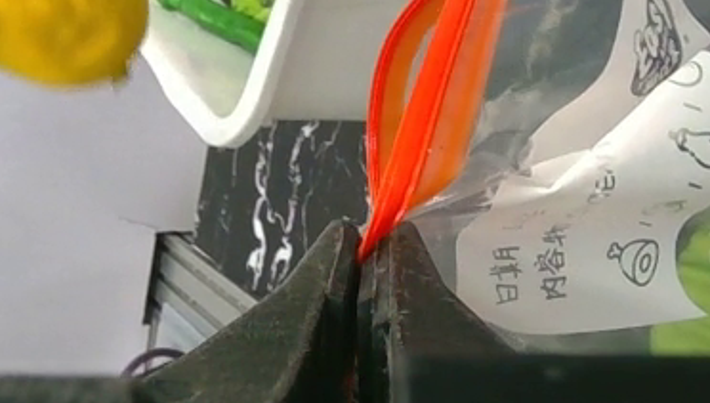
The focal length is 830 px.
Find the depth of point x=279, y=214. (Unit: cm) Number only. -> 67.9
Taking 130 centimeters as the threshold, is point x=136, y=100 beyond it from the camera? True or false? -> false
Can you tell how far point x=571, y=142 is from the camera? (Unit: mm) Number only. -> 154
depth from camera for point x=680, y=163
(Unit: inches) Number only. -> 6.1
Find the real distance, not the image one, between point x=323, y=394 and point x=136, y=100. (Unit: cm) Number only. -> 73.2
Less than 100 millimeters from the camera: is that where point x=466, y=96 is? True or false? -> false
